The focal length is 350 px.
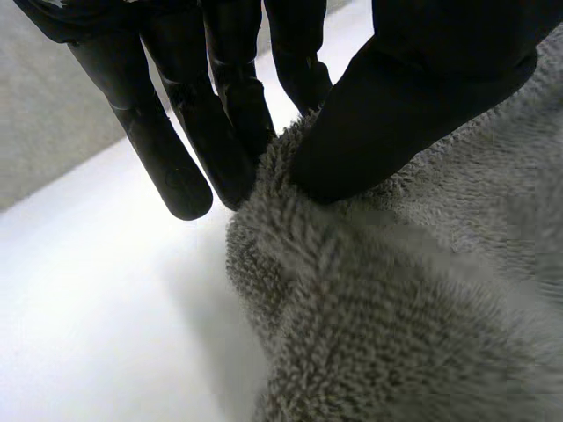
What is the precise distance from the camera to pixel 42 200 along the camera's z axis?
474mm

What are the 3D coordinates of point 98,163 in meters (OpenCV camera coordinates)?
(-0.273, -0.076, 0.509)

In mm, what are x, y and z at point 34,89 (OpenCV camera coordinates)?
(-350, -177, 484)

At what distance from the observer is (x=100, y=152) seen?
535mm

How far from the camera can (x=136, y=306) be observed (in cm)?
26.4

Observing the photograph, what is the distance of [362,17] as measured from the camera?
65.7cm

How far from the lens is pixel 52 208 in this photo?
1.451 feet

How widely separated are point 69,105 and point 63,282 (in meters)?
0.332

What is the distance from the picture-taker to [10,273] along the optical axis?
340 mm

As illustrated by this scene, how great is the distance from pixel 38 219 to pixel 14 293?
0.148 m

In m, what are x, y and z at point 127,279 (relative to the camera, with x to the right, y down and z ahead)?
(-0.130, 0.055, 0.287)

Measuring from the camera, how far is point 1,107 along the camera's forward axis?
0.470m

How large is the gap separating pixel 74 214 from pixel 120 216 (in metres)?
0.085

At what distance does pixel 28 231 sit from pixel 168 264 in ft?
0.790

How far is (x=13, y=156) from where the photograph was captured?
494 mm

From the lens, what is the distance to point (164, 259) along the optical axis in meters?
0.294

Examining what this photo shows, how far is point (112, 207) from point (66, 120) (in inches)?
9.17

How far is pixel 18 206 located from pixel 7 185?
1.68 inches
